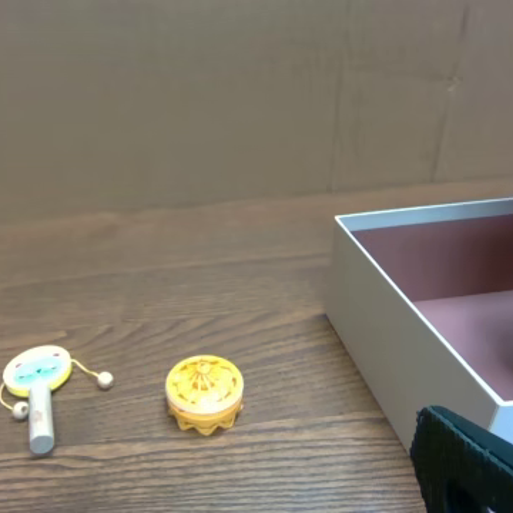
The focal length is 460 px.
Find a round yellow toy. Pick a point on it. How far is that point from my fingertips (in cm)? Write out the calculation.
Where the fingertips would meet: at (185, 422), depth ≈ 9.5 cm
Round yellow toy: at (204, 385), depth ≈ 30.5 cm
Ahead = object depth − fingertip depth = 30.5 − 9.5 = 21.0 cm
Right of the fingertips ≈ 1.0 cm
Down from the fingertips ≈ 5.0 cm
Straight-line distance = √(ahead² + right² + down²) = √(21.0² + 1.0² + 5.0²) = 21.6 cm
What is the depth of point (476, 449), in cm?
7.6
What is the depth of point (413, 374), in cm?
25.3
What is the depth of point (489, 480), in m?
0.072
